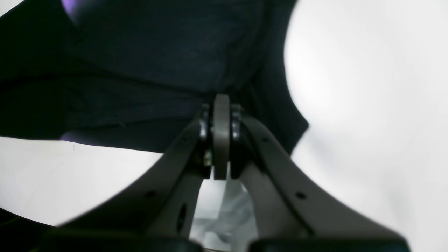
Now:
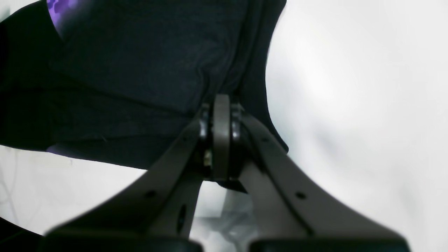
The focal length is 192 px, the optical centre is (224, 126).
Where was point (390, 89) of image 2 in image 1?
[386, 78]
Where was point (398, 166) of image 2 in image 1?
[393, 152]
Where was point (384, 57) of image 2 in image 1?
[381, 47]
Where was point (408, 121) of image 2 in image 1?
[403, 109]
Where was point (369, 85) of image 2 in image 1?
[366, 74]
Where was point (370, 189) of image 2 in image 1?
[366, 174]
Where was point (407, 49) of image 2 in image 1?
[403, 40]
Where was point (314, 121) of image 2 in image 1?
[313, 108]
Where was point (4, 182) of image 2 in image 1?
[1, 171]
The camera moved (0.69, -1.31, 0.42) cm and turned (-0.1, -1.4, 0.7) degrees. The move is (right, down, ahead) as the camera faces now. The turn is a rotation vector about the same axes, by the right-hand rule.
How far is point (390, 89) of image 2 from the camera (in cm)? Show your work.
Same point in image 1: (386, 78)
Lens distortion: small
With the camera's turn undone = (386, 78) rotated by (0.1, 1.4, -0.7) degrees = (394, 75)
Disparity in y = 75 - 89 = -14 px
Pixels from centre = 75 - 126 = -51 px
Depth = (focal length · move down - pixels from centre · move ahead) / disparity = (192 · (-1.31) - (-51) · 0.42) / (-14) = (-251.52 - (-21.42)) / (-14) = -230.1 / (-14) = 16.4 cm
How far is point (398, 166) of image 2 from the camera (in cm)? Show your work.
Same point in image 1: (393, 152)
Lens distortion: small
With the camera's turn undone = (393, 152) rotated by (0.1, 1.4, -0.7) degrees = (402, 150)
Disparity in y = 150 - 166 = -16 px
Pixels from centre = 150 - 126 = 24 px
Depth = (focal length · move down - pixels from centre · move ahead) / disparity = (192 · (-1.31) - 24 · 0.42) / (-16) = (-251.52 - 10.08) / (-16) = -261.6 / (-16) = 16.4 cm
